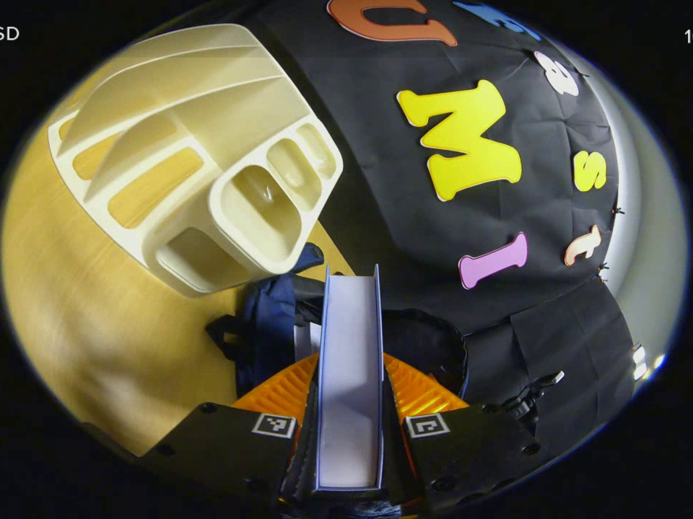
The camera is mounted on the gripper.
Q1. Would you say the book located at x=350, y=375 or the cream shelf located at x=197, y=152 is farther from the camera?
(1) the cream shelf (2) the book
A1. 1

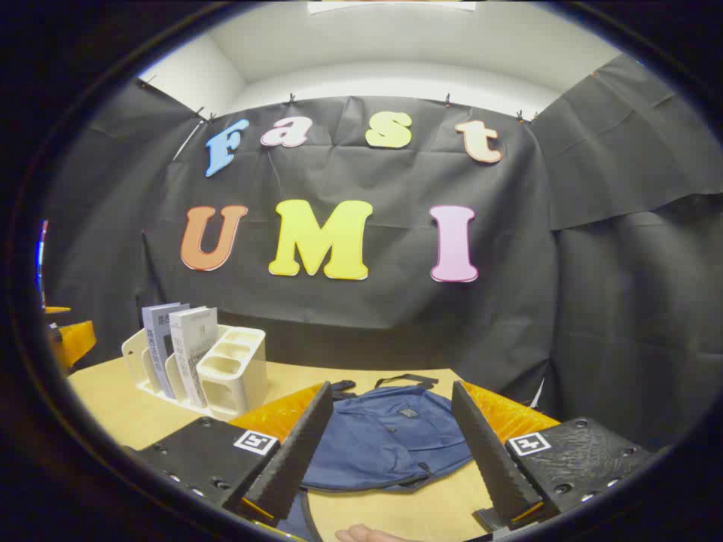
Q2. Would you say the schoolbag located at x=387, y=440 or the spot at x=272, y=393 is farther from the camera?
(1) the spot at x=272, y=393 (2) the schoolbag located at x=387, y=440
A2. 1

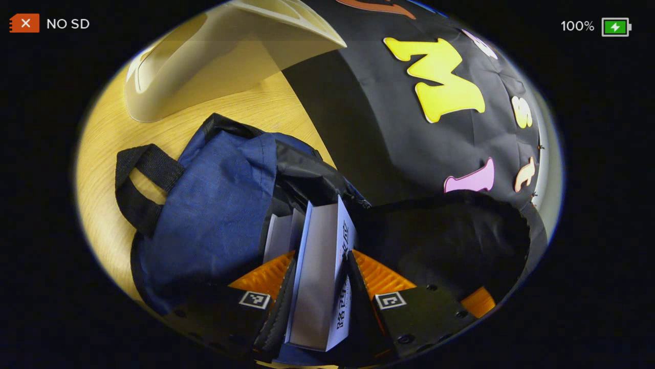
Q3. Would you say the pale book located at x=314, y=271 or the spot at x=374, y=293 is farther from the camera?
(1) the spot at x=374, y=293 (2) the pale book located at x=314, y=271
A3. 2

